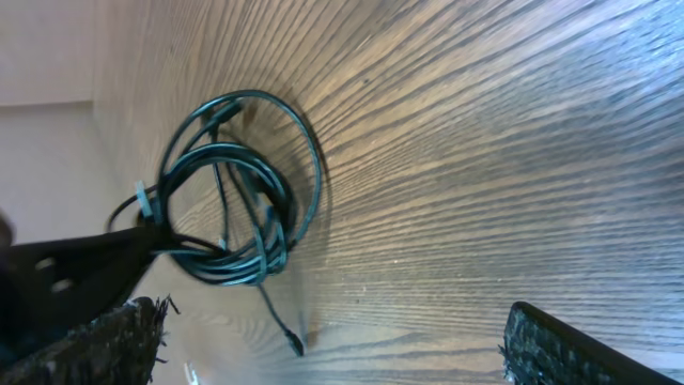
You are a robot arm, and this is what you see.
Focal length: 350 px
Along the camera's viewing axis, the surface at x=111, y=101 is 66.6 centimeters out.
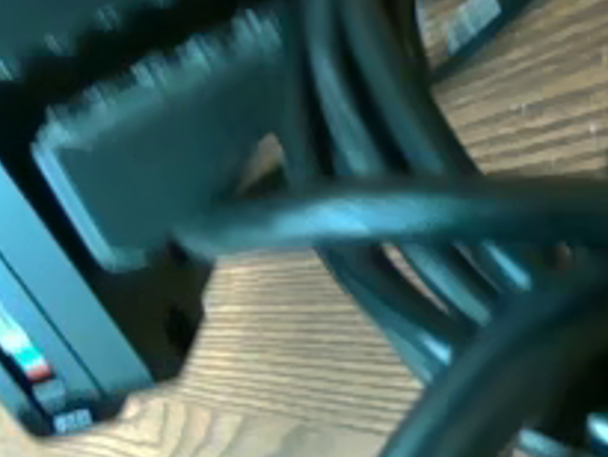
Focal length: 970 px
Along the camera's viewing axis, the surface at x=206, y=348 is 38.5 centimeters out.
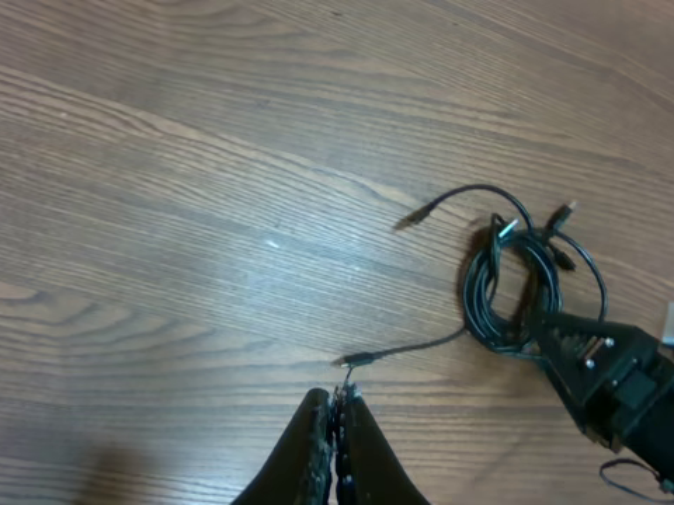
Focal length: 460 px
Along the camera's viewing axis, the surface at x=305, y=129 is 41.7 centimeters out.
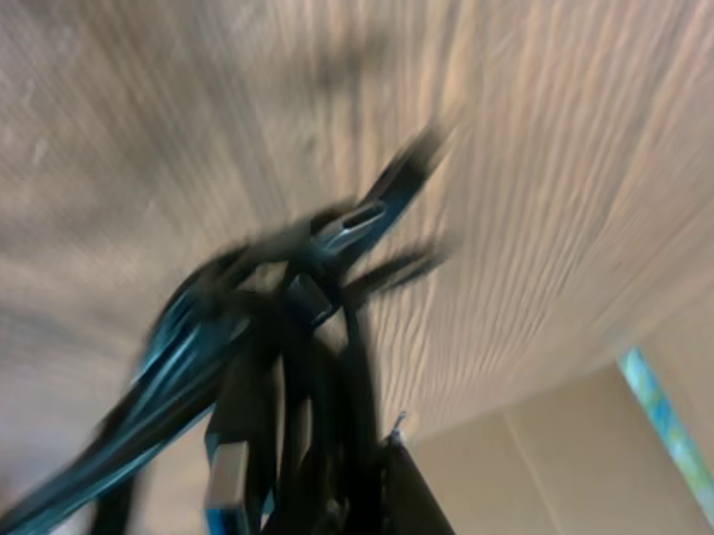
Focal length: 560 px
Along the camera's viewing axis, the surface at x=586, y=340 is 66.4 centimeters out.
